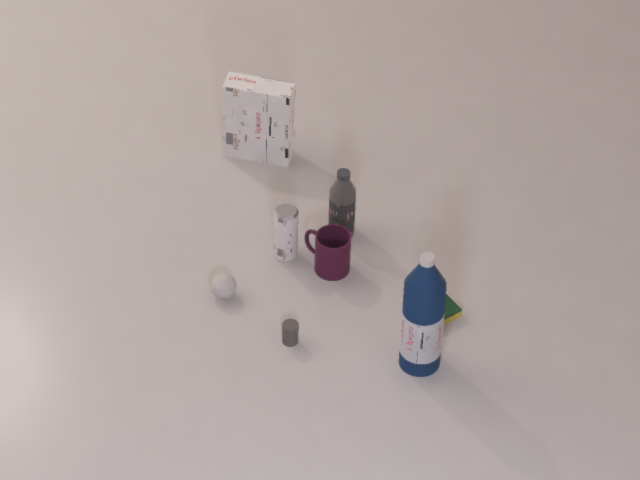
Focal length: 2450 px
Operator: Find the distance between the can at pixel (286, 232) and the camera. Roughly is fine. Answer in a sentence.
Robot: The camera is 5.3 m from the can at pixel (286, 232).
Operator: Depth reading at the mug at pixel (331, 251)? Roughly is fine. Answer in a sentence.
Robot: I'd say 5.3 m.
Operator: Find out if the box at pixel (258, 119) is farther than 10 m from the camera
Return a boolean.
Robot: false
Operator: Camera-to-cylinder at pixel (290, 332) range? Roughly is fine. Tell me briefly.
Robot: Somewhere near 5.2 m.
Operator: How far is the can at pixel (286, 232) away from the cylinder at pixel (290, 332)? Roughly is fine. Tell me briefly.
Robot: Straight line: 0.3 m.
